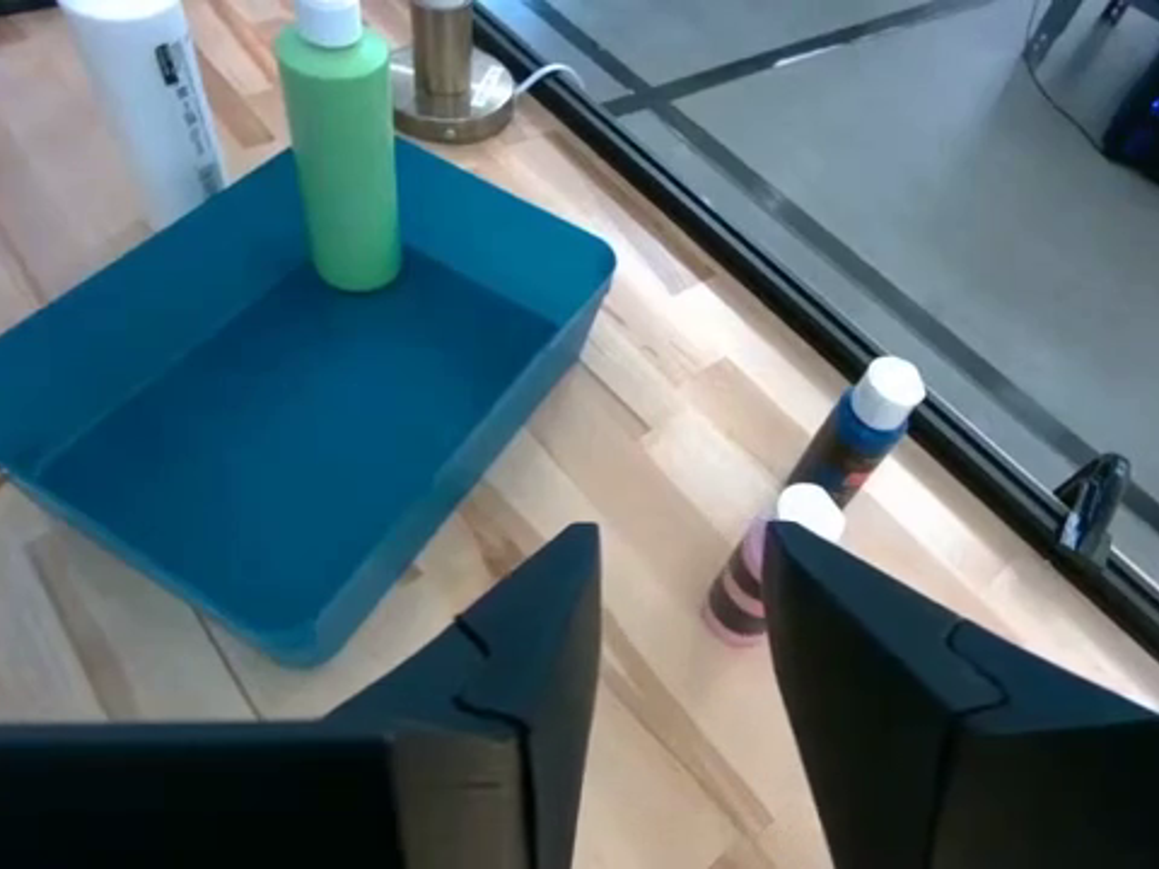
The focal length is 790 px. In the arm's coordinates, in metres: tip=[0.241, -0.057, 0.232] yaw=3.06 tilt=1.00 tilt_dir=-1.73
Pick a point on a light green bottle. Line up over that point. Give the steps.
Light green bottle: at (344, 155)
Going straight down, the gripper lands at: (576, 846)
Error right in the picture ≈ -0.131 m
Error up in the picture ≈ 0.281 m
Picture right, in the arm's axes = (cos(yaw), sin(yaw)) = (cos(3.06), sin(3.06)) = (-0.997, 0.082)
Picture up, in the arm's axes = (-sin(yaw), cos(yaw)) = (-0.082, -0.997)
Move = error right · picture right + error up · picture up = -0.131 · (-0.997, 0.082) + 0.281 · (-0.082, -0.997) = (0.108, -0.291) m
Goal = tip + move = (0.241, -0.057) + (0.108, -0.291) = (0.349, -0.348) m
Length of the move = √(0.108² + (-0.291)²) = 0.310 m
Lined up before moving (within 0.02 m)? 0.310 ≥ 0.02, so no
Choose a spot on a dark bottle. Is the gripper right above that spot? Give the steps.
Dark bottle: at (870, 421)
Going straight down, the gripper lands at: (576, 846)
Error right in the picture ≈ 0.122 m
Error up in the picture ≈ 0.163 m
Picture right, in the arm's axes = (cos(yaw), sin(yaw)) = (cos(3.06), sin(3.06)) = (-0.997, 0.082)
Picture up, in the arm's axes = (-sin(yaw), cos(yaw)) = (-0.082, -0.997)
Move = error right · picture right + error up · picture up = 0.122 · (-0.997, 0.082) + 0.163 · (-0.082, -0.997) = (-0.135, -0.153) m
Goal = tip + move = (0.241, -0.057) + (-0.135, -0.153) = (0.106, -0.210) m
Length of the move = √((-0.135)² + (-0.153)²) = 0.204 m
Lined up (within 0.02 m)? 0.204 ≥ 0.02, so no
